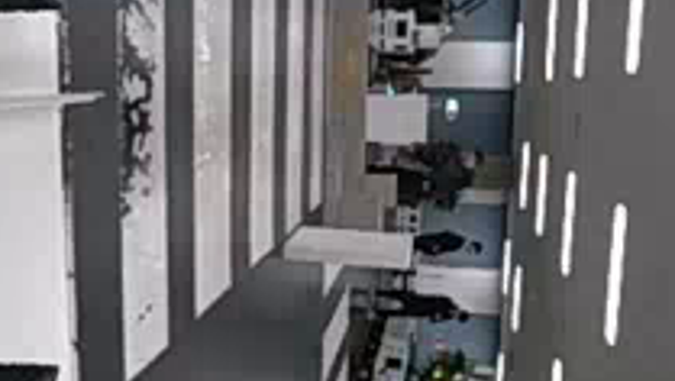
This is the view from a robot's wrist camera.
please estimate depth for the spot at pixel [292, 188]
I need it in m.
5.190 m
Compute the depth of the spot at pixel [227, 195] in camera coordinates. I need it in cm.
363.0 cm
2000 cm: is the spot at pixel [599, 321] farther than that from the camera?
no
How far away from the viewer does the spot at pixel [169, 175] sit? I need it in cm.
285.4 cm
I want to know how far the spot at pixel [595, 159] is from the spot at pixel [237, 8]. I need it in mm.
4903 mm
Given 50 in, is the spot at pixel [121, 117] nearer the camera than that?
no
